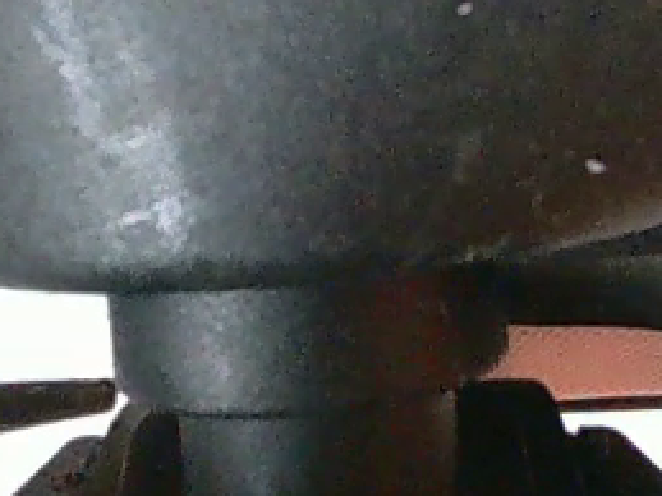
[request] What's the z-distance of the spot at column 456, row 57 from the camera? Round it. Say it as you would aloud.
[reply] two inches
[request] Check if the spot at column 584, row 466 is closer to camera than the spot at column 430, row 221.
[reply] no
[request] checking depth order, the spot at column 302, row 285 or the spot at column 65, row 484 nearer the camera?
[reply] the spot at column 302, row 285
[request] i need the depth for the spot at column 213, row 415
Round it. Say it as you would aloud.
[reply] three inches
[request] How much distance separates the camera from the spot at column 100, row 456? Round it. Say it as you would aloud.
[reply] three inches
